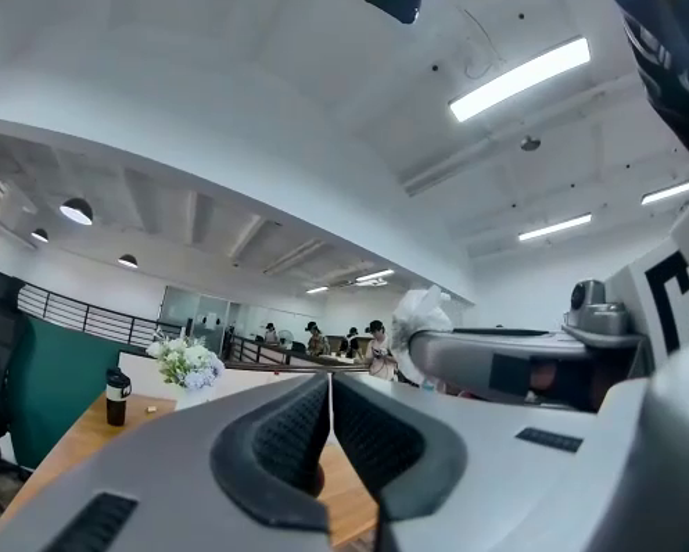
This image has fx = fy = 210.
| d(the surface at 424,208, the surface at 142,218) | 5.99 meters |
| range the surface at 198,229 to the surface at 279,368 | 4.44 meters |
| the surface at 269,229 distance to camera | 4.15 meters |
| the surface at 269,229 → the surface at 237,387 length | 3.65 meters |
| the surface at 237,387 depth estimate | 1.04 meters |
